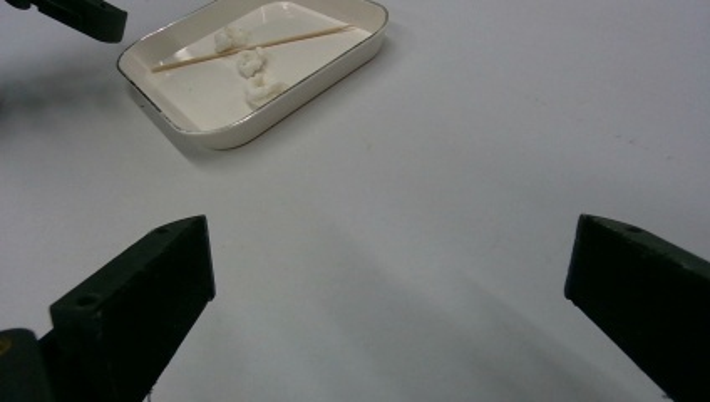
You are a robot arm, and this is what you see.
Not the pixel distance, the real one: how far is the spot at [238, 354] from the thin wooden skewer near [252, 47], in inches? approx. 8.4 in
Not the pixel distance, the real one: how far is the white rectangular tray near [252, 133] from the spot at [640, 191], in inches? approx. 7.0 in
Not the pixel distance, the real one: how far is the spot at [350, 340] from the spot at [267, 242], in inches? approx. 2.2 in
